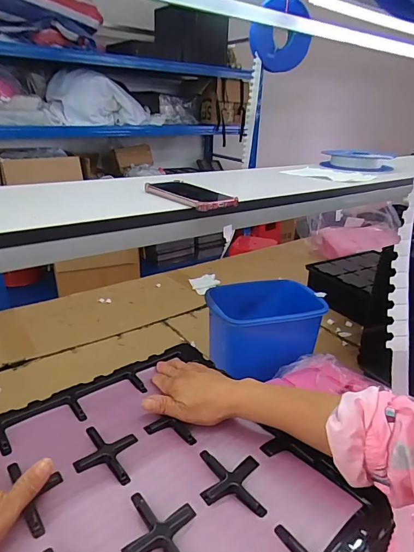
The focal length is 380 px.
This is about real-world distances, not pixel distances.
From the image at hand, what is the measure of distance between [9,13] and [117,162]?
41.73 inches

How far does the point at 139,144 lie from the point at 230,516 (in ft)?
8.70

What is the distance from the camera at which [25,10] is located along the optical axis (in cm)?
178.4

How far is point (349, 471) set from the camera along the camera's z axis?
34.7cm

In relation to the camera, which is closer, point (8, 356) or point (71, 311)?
point (8, 356)

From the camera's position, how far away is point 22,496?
0.32 meters

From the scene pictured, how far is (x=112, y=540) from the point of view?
317 millimetres

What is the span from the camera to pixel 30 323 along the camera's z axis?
1.14 metres

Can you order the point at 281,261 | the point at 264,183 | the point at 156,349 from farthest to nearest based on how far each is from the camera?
the point at 281,261 → the point at 156,349 → the point at 264,183

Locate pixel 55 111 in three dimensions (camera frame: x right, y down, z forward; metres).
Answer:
(-0.863, -0.934, 2.143)

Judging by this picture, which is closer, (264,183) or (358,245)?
(264,183)

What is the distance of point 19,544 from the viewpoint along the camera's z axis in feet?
1.02

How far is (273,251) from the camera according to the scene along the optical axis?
5.662 feet

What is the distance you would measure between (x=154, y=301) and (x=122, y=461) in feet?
2.99

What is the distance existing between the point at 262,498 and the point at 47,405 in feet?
0.87

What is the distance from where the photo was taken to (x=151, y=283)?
1.43 metres

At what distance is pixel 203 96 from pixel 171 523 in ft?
8.76

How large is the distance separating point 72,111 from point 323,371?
2.08 meters

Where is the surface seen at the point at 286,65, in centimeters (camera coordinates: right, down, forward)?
(27.3, -72.4, 129.4)

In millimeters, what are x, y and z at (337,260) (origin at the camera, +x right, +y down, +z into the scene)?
(488, -56, 1404)

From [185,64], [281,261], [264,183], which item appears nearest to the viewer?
[264,183]

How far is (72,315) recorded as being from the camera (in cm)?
118.4
